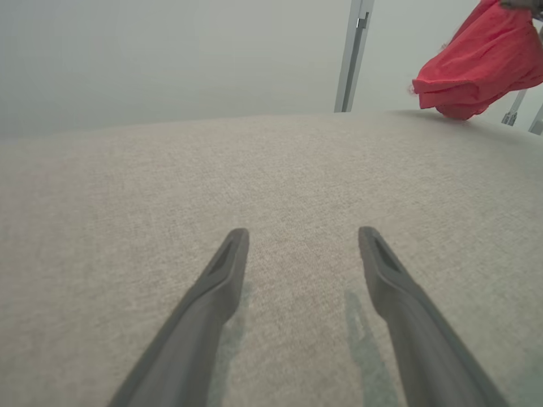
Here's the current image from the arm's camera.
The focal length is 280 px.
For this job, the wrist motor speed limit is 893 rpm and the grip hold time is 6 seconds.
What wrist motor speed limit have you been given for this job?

The wrist motor speed limit for this job is 893 rpm.

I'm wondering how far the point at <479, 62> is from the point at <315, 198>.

~329 millimeters

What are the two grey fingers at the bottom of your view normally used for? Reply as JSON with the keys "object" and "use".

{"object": "gripper fingers", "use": "grasping and holding things"}

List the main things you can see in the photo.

I can see two grey gripper fingers, a pale beige surface, a red fabric-like item, a pale wall or panel and a thin metal upright.

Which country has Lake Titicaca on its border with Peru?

Bolivia

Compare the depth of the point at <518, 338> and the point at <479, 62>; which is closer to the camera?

The point at <518, 338>

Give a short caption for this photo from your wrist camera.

Gripper over a mostly bare surface

